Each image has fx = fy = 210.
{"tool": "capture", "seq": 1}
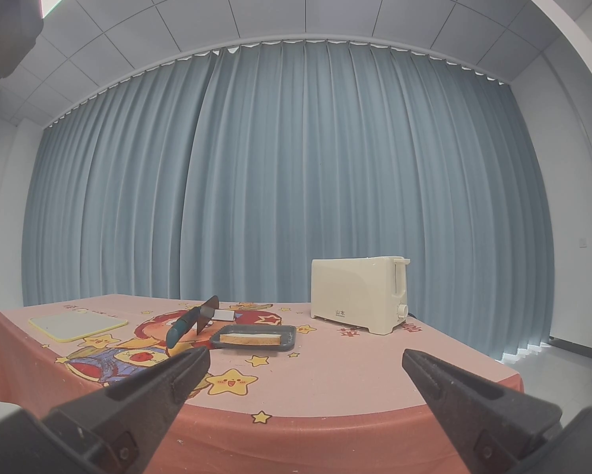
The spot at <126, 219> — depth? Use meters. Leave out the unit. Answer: 1.33
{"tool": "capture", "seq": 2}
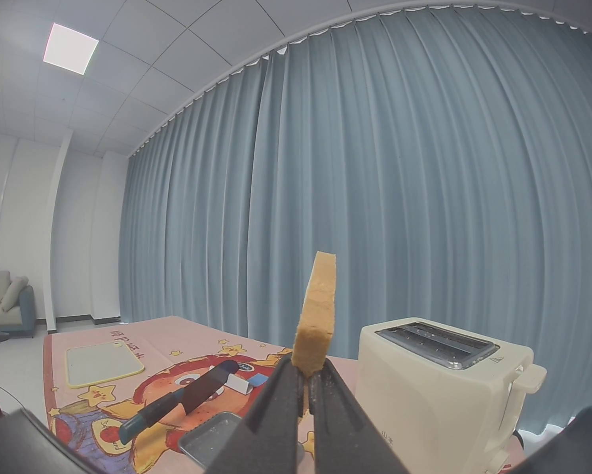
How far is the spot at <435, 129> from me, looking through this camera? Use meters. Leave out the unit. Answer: 0.84
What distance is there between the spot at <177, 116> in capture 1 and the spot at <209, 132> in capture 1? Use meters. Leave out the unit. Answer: 0.39
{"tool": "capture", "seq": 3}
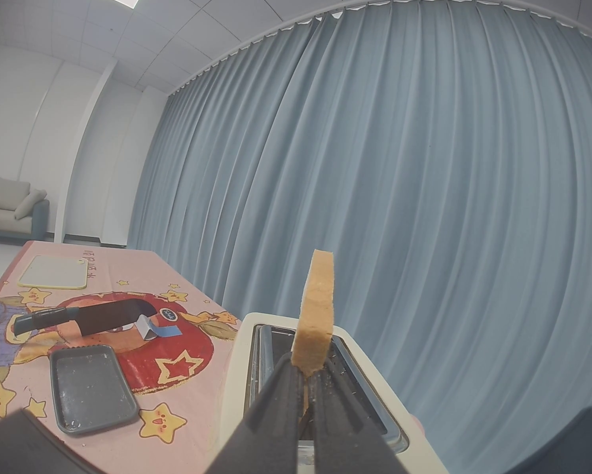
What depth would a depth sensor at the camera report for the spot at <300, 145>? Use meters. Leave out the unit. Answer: 1.10
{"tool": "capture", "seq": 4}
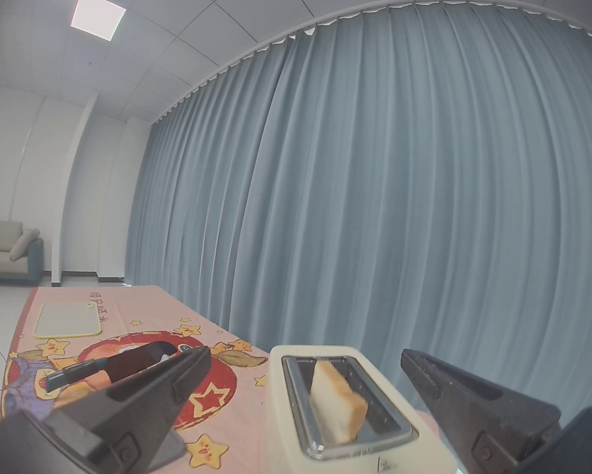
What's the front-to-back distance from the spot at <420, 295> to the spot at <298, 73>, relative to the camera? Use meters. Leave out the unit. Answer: 0.52
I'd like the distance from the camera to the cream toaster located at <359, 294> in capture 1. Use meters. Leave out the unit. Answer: 0.44
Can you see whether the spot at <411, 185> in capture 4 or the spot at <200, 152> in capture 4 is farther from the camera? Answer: spot at <200, 152> in capture 4
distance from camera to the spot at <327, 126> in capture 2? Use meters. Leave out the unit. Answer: 1.13
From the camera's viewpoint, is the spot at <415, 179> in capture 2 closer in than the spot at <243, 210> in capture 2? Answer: Yes.
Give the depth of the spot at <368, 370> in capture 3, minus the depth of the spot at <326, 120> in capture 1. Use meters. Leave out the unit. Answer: -1.18
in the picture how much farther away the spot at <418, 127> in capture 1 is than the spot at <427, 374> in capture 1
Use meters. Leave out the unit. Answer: 1.24
